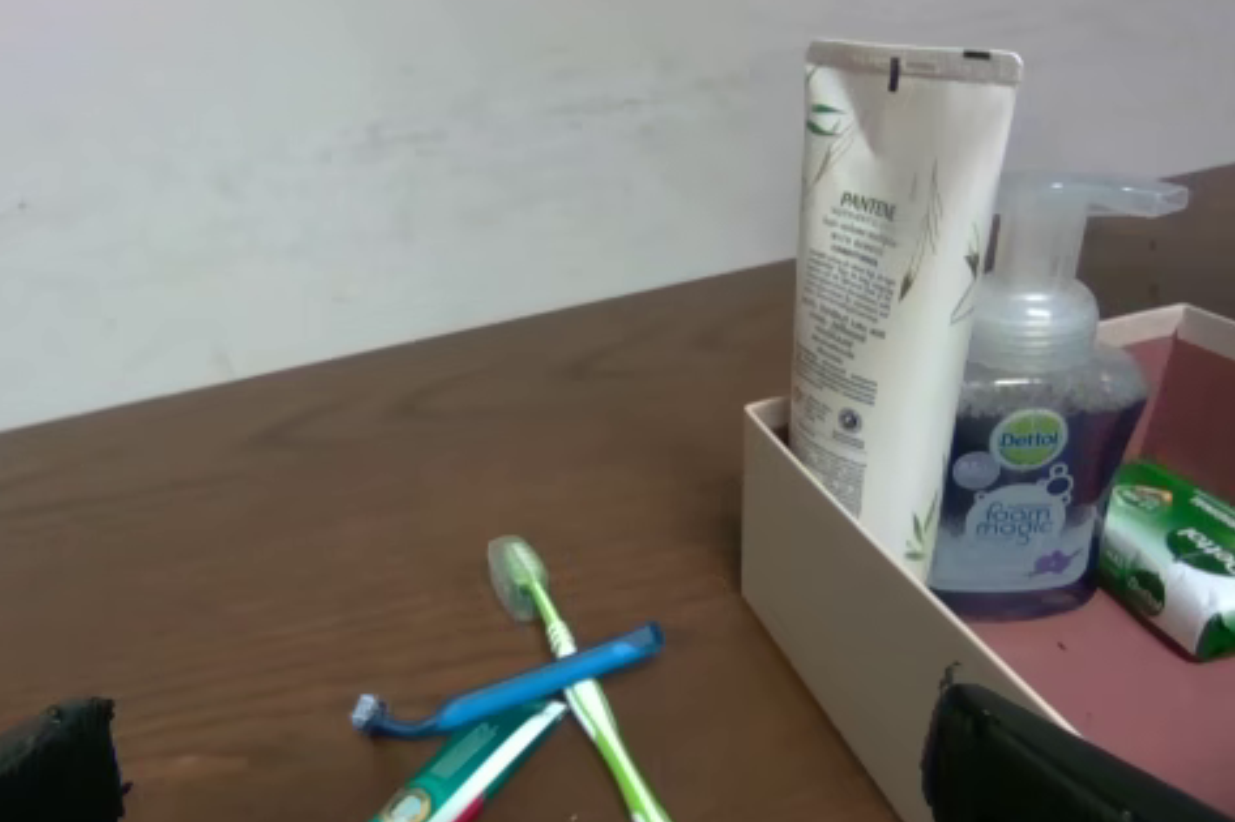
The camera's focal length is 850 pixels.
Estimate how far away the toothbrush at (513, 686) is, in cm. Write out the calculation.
True span: about 11.7 cm
Edges: (355, 726), (657, 651)
Span in pixels = sqrt((657 - 355)^2 + (726 - 651)^2) = 311 px
Depth = focal length * true span / span in pixels = 850 * 11.7 / 311 = 32.0 cm
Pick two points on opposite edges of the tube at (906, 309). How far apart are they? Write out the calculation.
True span: about 5.3 cm
Edges: (796, 298), (970, 316)
Span in pixels = sqrt((970 - 796)^2 + (316 - 298)^2) = 175 px
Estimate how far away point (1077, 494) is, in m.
0.290
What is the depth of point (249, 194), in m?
0.558
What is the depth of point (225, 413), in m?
0.572
